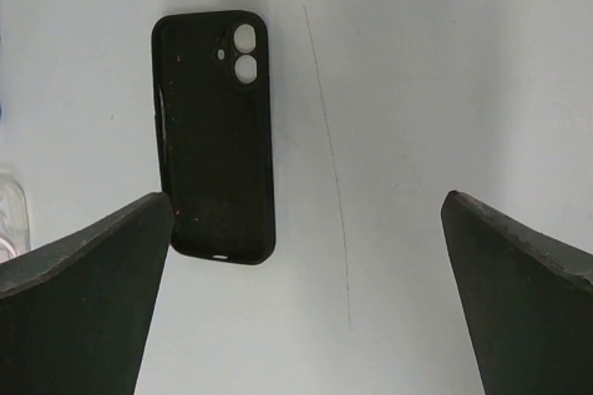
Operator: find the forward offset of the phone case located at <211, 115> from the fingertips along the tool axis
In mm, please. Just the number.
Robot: 123
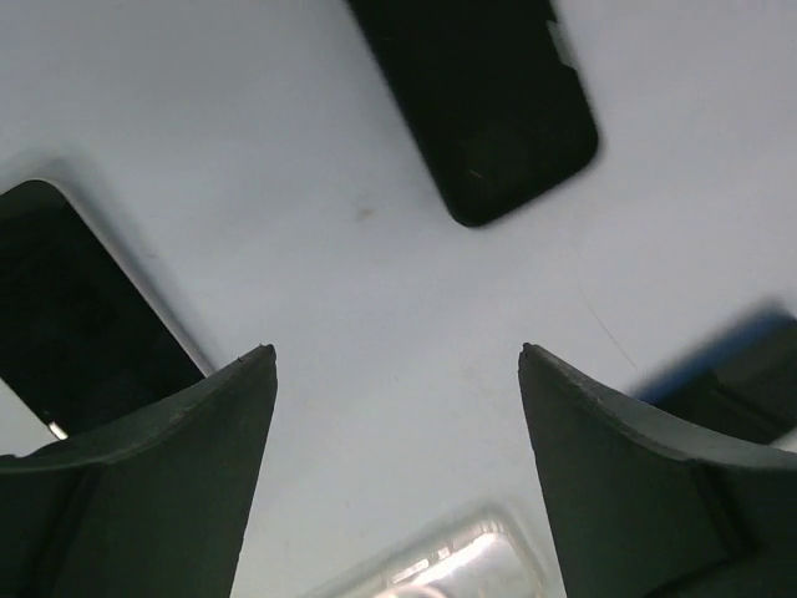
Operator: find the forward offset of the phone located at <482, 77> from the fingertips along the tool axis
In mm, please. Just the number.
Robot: 117
